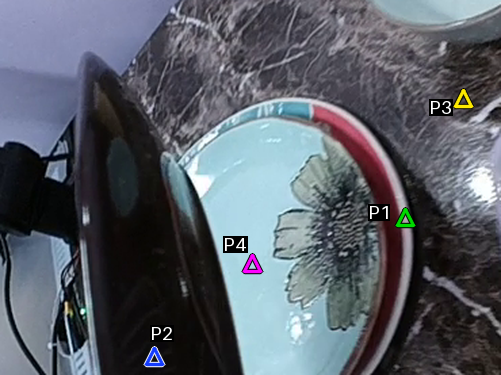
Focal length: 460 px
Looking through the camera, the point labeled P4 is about 10.7 inches away.
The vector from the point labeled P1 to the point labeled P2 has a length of 6.6 inches.
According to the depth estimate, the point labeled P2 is 2.6 inches from the camera.
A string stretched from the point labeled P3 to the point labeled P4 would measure 6.4 inches.
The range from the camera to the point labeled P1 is 8.2 inches.
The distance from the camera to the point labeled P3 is 10.2 inches.
